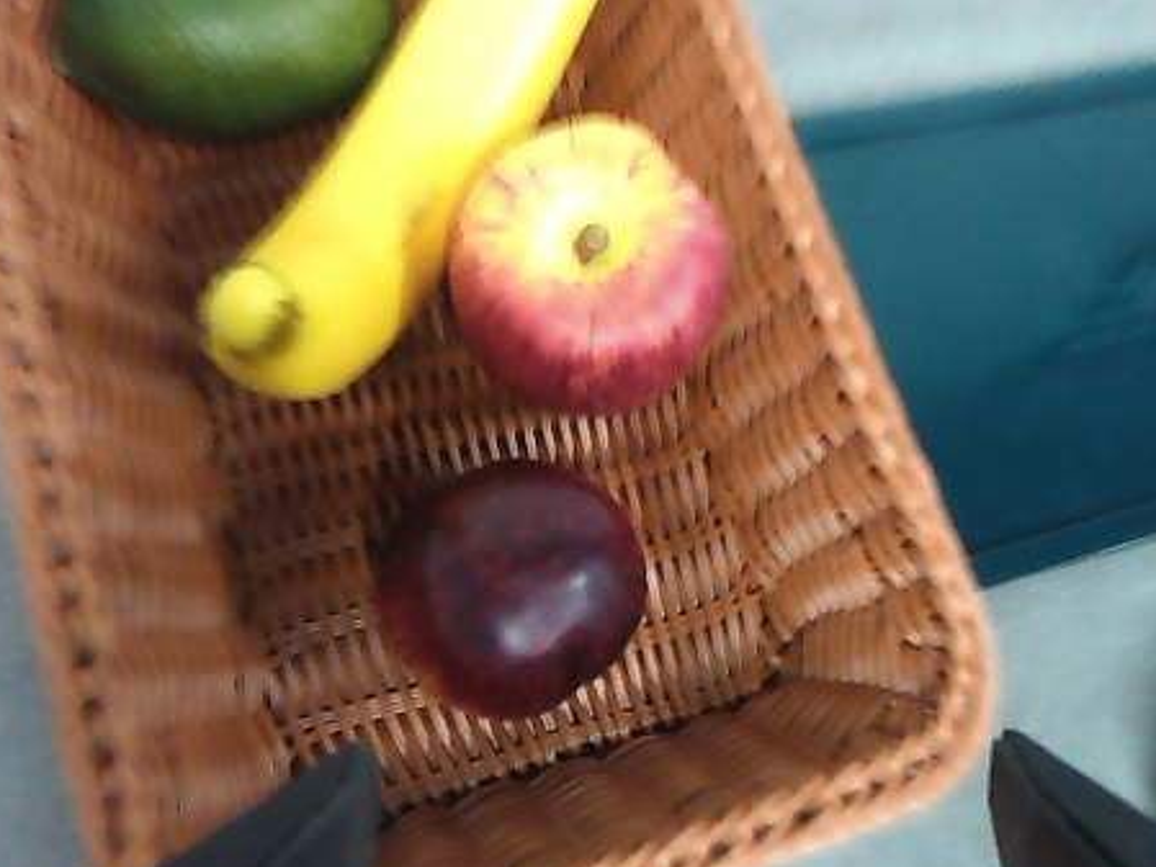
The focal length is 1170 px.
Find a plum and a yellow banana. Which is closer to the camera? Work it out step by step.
Plum: pixel (508, 587), depth: about 24.8 cm
Yellow banana: pixel (423, 119), depth: about 29.2 cm
Comparison: 24.8 < 29.2
Closer to the camera: plum
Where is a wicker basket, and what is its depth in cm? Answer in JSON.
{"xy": [876, 518], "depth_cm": 28.8}
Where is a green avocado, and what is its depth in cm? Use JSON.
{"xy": [227, 11], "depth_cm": 28.9}
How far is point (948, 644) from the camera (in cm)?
27.3
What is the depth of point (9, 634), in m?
0.290
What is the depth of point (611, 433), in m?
0.329
